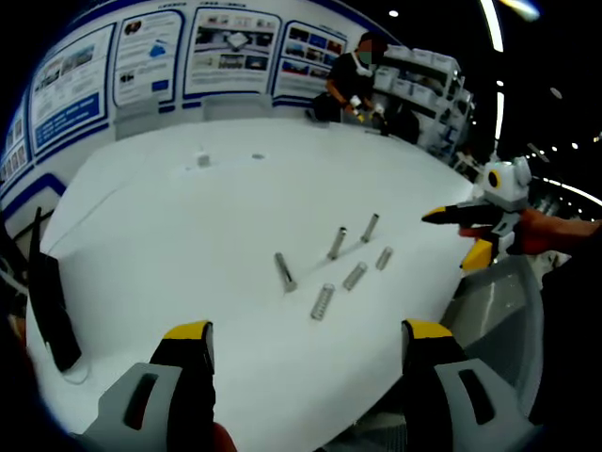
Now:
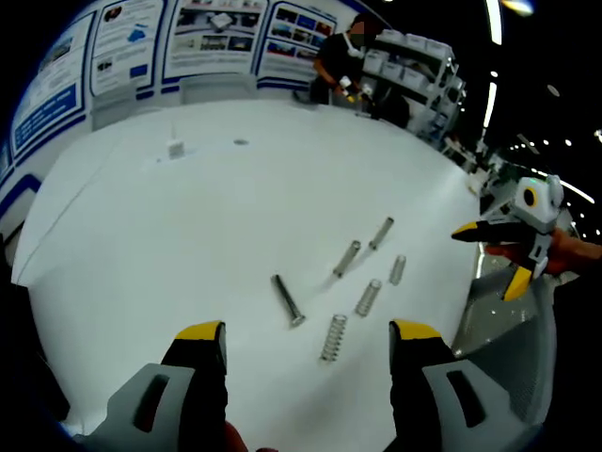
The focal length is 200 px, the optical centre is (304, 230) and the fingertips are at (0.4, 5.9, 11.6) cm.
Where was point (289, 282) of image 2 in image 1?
[289, 260]
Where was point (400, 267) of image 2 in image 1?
[386, 256]
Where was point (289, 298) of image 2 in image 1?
[287, 271]
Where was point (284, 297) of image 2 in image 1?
[283, 270]
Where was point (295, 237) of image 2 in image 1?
[298, 229]
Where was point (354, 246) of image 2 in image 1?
[341, 231]
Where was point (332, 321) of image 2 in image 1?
[322, 290]
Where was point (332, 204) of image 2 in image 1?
[332, 206]
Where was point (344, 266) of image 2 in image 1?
[336, 251]
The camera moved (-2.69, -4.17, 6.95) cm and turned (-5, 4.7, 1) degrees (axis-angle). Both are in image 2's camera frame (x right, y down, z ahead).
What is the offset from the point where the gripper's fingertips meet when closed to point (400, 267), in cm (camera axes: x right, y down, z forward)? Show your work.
Match in image 1: (386, 256)
Lens distortion: too large to triangulate
Depth ≈ 27.2 cm
Right of the camera ≈ 14.4 cm
Down from the camera ≈ 5.6 cm
Offset = (right, down, depth) - fingertips = (14.4, 5.6, 27.2) - (0.4, 5.9, 11.6) = (14.0, -0.3, 15.6) cm
If I closed now, would that point be between the fingertips? no
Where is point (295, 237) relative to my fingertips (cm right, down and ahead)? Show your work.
Match in image 1: (298, 229)
Lens distortion: small
Corrected for the turn = (298, 229) rotated by (5, -4.7, -1) degrees = (281, 212)
Disparity in y = 212 - 237 = -25 px
Pixels from centre = 212 - 230 = -18 px
Depth = (focal length · move down - pixels from centre · move ahead) / disparity = (200 · (-4.17) - (-18) · 6.95) / (-25) = (-834 - (-125.1)) / (-25) = -708.9 / (-25) = 28.4 cm
Right of the camera = (x - centre x) · depth / focal length = (295 - 304) · 28.4 / 200 = -1.3 cm
Down from the camera = (y - centre y) · depth / focal length = (237 - 230) · 28.4 / 200 = 1.0 cm
Offset = (right, down, depth) - fingertips = (-1.3, 1.0, 28.4) - (0.4, 5.9, 11.6) = (-1.7, -4.9, 16.8) cm
If I closed now, would that point be between the fingertips? no
